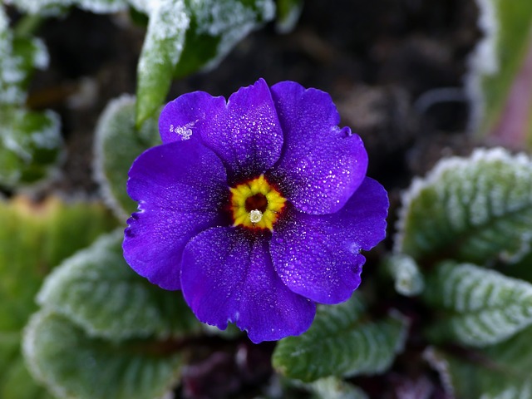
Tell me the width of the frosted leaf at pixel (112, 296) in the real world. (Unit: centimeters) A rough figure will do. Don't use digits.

two centimetres

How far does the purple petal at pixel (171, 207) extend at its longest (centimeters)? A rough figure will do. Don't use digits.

two centimetres

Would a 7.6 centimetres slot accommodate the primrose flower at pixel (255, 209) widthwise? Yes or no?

yes

